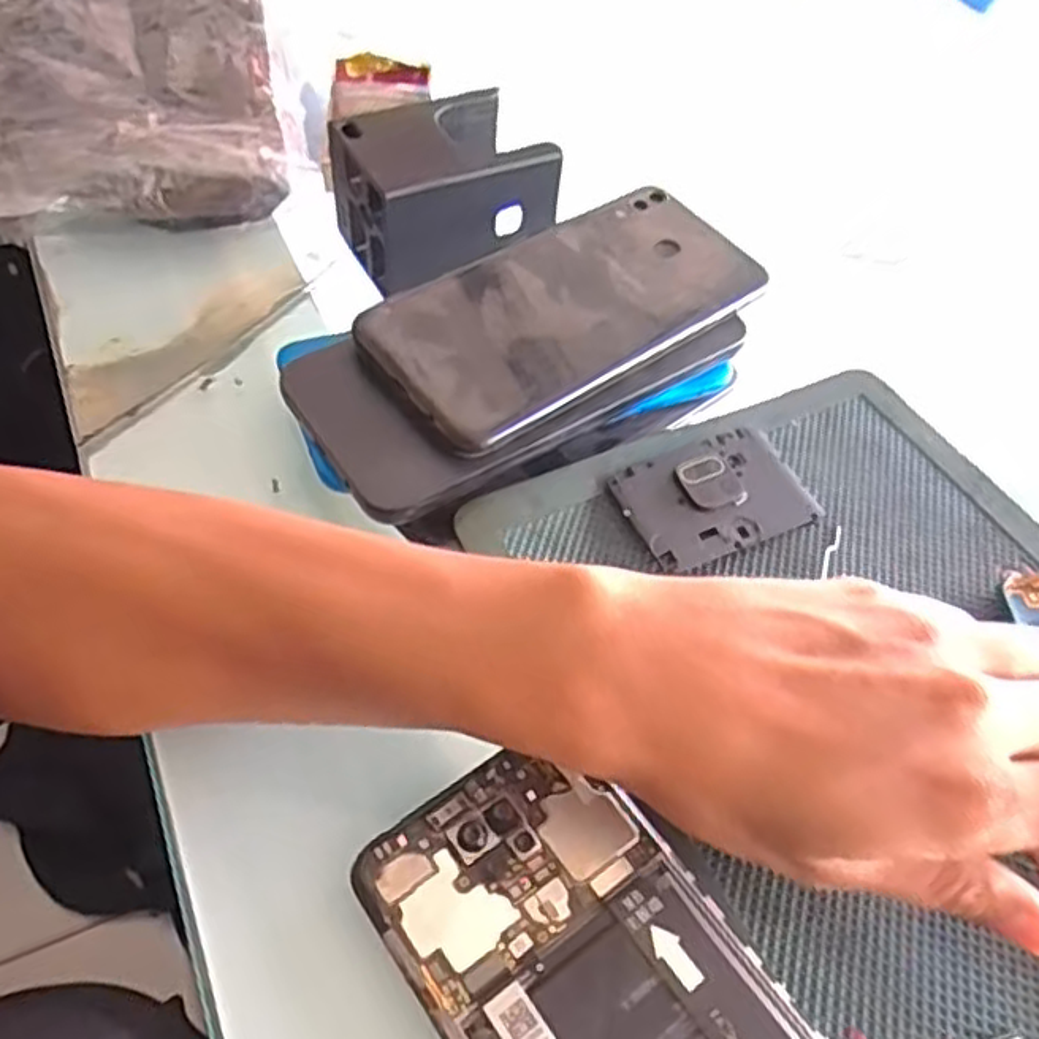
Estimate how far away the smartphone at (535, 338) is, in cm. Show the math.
Edge pixels: (402, 395), (710, 226)
True size across the view ≈ 12.9 cm
Size in the image = sqrt((710 - 402)^2 + (395 - 226)^2) = 351 px
Focal length ≈ 890 px
Depth = focal length * true size / size in the image = 890 * 12.9 / 351 = 32.7 cm
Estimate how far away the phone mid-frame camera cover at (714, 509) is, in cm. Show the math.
Edge pixels: (634, 531), (787, 466)
True size across the view ≈ 5.9 cm
Size in the image = sqrt((787 - 634)^2 + (531 - 466)^2) = 166 px
Depth = focal length * true size / size in the image = 890 * 5.9 / 166 = 31.6 cm
